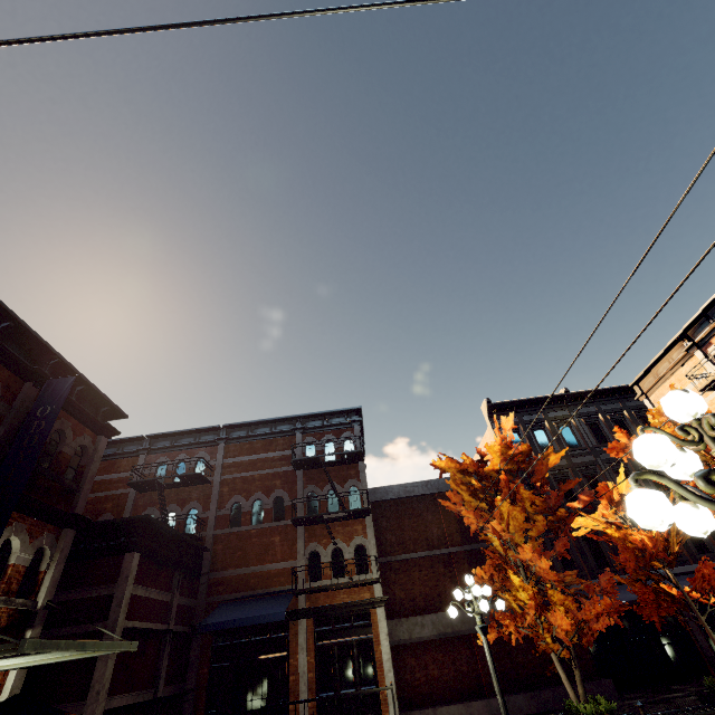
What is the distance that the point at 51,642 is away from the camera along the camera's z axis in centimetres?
556

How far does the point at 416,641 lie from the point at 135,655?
34.2ft

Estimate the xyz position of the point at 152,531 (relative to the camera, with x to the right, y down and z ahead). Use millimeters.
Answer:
(-6904, 5850, 12039)

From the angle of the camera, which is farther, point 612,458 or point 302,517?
point 612,458

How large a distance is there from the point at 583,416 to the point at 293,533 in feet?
60.5

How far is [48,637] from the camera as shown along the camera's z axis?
9781mm

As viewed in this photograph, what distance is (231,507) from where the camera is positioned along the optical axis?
16641 mm

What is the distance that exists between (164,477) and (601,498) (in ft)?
56.5

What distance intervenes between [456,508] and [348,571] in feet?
16.6

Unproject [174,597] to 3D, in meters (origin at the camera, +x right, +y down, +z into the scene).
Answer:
(-6.47, 8.49, 12.67)

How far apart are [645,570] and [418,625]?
9079 millimetres

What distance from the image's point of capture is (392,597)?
632 inches

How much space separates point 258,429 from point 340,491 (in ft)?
18.2

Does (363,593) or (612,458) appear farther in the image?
(612,458)

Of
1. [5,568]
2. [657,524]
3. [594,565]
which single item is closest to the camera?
[657,524]

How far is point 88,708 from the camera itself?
871 cm

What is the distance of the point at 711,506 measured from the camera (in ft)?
7.16

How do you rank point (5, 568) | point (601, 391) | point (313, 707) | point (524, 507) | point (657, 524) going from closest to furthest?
point (657, 524) → point (5, 568) → point (524, 507) → point (313, 707) → point (601, 391)

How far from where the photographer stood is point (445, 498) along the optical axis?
1844cm

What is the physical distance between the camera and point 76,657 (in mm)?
7246

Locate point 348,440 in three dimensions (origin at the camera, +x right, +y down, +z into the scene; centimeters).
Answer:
(-49, 430, 1847)

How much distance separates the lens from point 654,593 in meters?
9.80

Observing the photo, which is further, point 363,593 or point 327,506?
point 327,506
